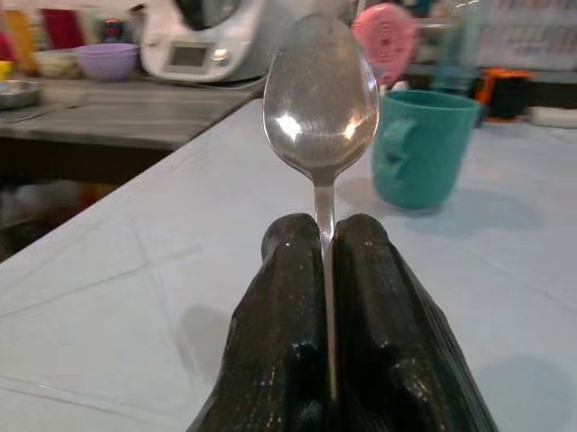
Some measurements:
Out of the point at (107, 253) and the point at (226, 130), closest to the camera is the point at (107, 253).
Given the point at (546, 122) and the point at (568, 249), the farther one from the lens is the point at (546, 122).
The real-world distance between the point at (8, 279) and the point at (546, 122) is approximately 746 mm.
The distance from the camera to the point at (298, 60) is 125 mm.
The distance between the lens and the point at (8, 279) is 219 mm.
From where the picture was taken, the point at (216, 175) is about 386 mm away.
